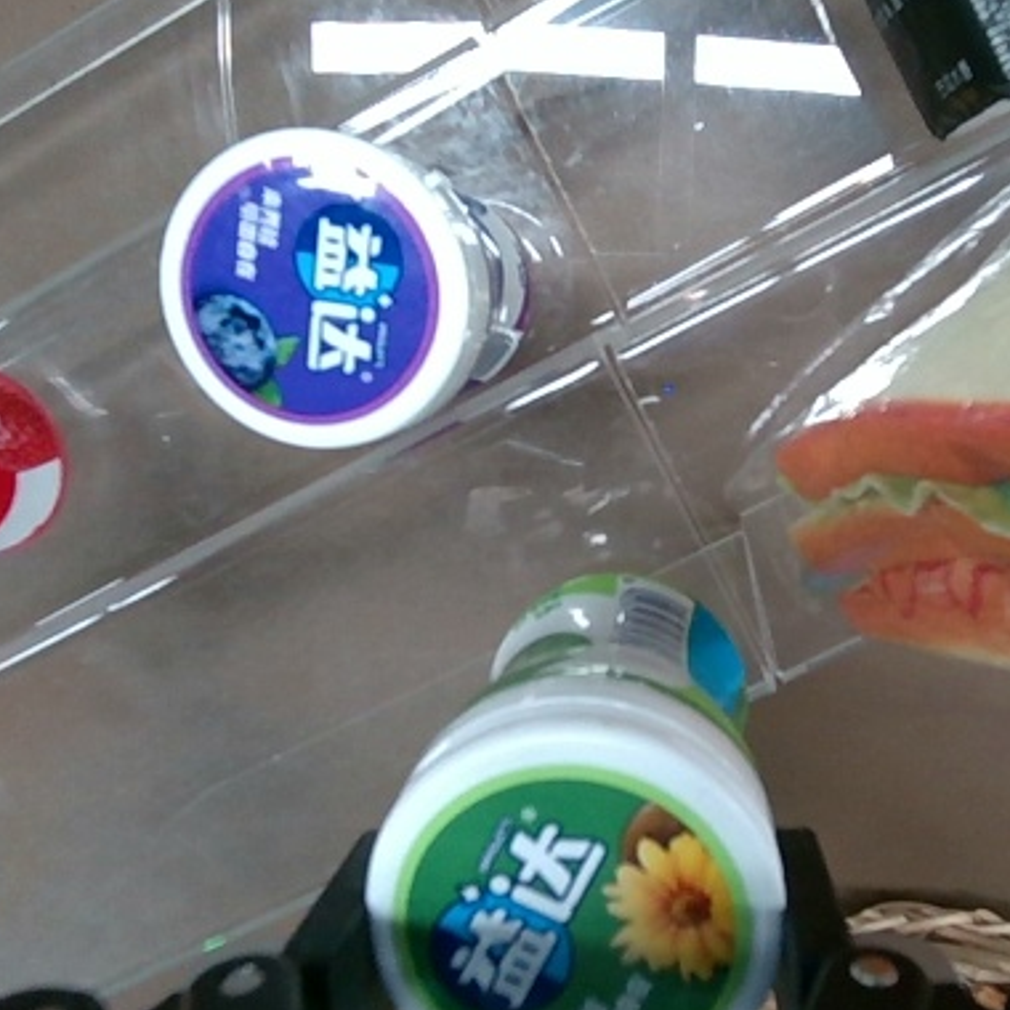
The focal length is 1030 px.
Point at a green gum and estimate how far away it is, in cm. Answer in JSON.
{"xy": [572, 902], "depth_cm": 12.8}
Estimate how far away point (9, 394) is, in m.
0.255
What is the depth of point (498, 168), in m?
0.330
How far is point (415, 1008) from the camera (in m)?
0.130
